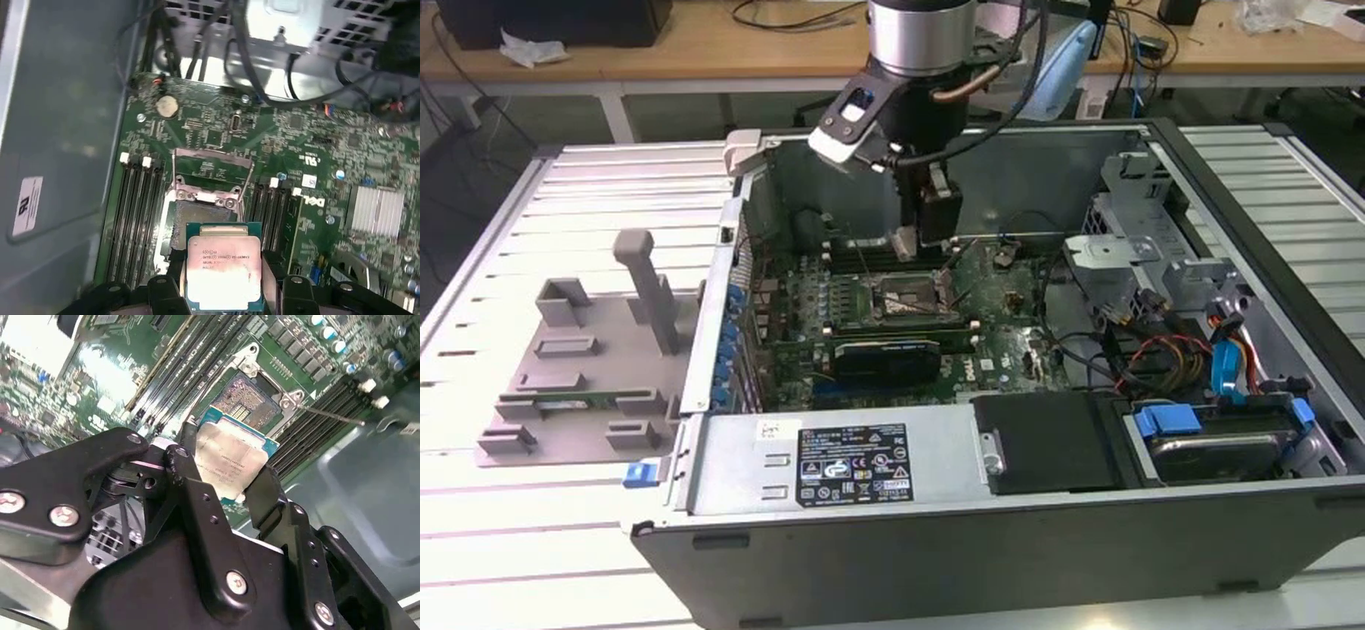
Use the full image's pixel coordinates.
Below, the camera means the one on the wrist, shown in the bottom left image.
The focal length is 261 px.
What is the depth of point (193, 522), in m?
0.077
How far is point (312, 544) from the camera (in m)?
0.098
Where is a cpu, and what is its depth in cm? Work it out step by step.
Location: (230, 455)
Endpoints: (196, 439), (256, 475)
Apparent size = sqrt((256 - 196)**2 + (475 - 439)**2) = 70 px
True size ~ 4.1 cm
Depth = focal length * true size / apparent size = 261 * 4.1 / 70 = 15.3 cm
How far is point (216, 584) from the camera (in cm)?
6.0
